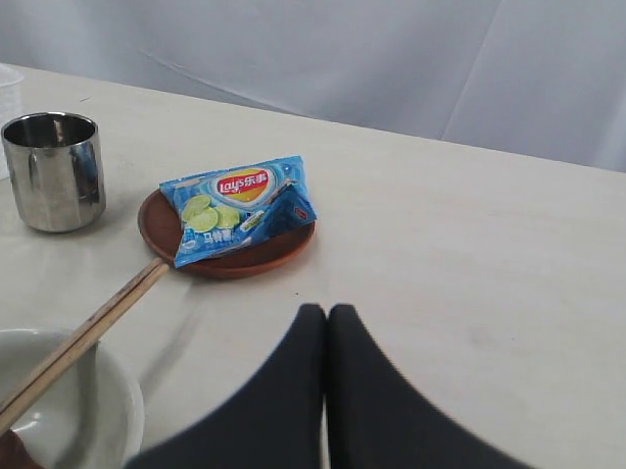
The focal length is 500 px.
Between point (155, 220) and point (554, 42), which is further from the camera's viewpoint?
point (554, 42)

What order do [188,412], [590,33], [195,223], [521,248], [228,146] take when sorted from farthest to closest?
[590,33] > [228,146] > [521,248] > [195,223] > [188,412]

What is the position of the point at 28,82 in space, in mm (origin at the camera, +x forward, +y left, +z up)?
(655, 371, 199)

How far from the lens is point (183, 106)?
0.662 metres

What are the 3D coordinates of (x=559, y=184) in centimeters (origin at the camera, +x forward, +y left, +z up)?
(61.7, -30.1, 6.2)

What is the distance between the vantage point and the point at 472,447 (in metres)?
0.064

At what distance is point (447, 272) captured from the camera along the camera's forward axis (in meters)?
0.441

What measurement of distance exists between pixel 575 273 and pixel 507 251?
0.200 feet

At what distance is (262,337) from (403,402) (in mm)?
284

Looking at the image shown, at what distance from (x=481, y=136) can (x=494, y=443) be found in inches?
26.98

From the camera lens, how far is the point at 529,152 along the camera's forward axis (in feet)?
2.905

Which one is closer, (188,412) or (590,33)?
(188,412)

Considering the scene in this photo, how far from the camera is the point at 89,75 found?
97.6 cm

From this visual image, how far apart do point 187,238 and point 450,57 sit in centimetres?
63.9

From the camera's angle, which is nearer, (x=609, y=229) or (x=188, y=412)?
(x=188, y=412)

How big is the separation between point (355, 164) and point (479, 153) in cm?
18.4

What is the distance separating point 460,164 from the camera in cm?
62.7

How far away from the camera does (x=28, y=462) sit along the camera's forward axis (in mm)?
246

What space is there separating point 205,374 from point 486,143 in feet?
2.408

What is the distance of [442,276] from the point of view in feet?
1.429

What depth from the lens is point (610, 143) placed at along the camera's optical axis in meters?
0.841

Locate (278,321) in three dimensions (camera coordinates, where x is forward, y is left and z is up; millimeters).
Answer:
(367, 25, -63)

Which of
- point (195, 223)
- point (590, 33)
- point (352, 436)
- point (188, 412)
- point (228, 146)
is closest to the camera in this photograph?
point (352, 436)
